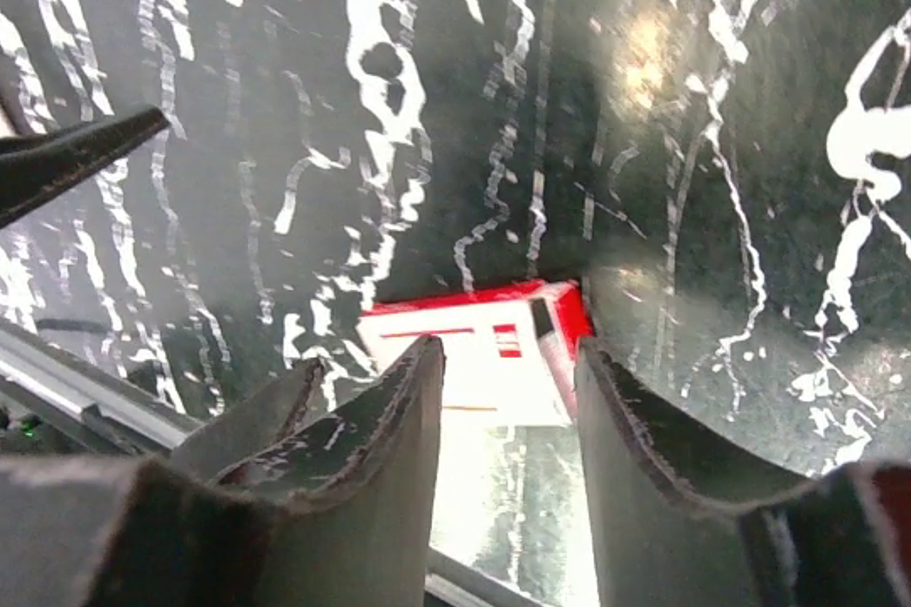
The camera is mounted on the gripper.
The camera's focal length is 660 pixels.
viewer distance to the red-and-white box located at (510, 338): 182 millimetres.
